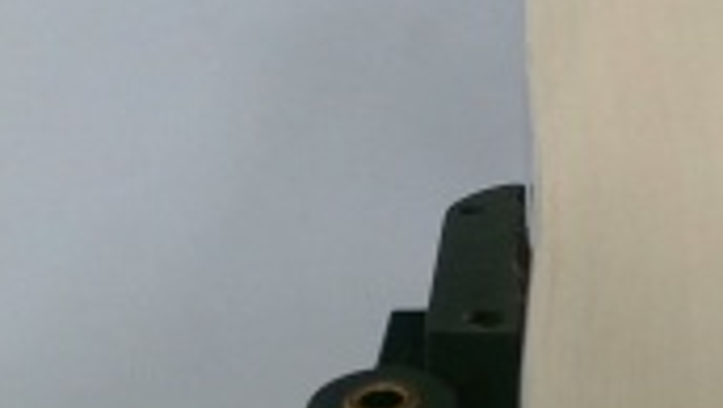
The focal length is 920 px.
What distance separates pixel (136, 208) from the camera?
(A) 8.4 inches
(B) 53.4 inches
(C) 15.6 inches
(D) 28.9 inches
(C)
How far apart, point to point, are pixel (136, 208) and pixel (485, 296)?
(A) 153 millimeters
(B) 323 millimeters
(B)
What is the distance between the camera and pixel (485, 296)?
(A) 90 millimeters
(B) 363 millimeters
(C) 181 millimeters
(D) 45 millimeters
(A)
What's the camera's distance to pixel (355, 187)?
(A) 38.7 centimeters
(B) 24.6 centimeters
(A)
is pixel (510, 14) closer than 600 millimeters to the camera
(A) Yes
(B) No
(A)
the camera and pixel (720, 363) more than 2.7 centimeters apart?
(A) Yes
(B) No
(A)
